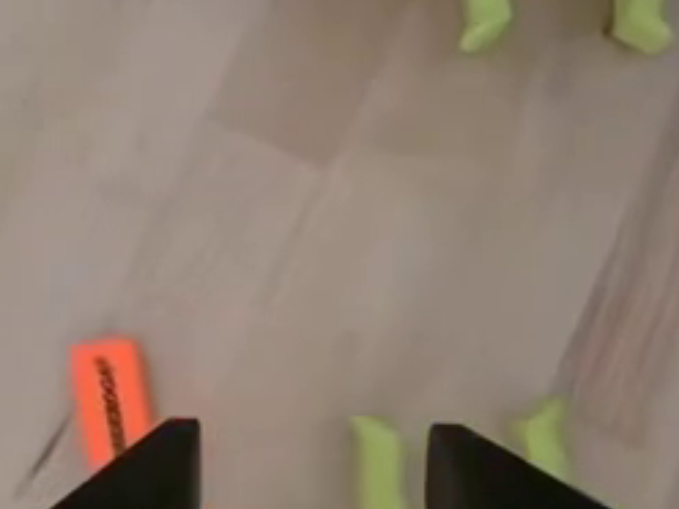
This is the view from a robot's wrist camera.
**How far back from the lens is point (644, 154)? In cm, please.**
31.3 cm

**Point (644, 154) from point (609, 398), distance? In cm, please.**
8.3 cm

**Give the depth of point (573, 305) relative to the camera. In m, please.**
0.300 m

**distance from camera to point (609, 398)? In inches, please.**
11.6 in

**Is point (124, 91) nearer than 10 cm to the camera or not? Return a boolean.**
false

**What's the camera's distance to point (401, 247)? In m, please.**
0.300 m

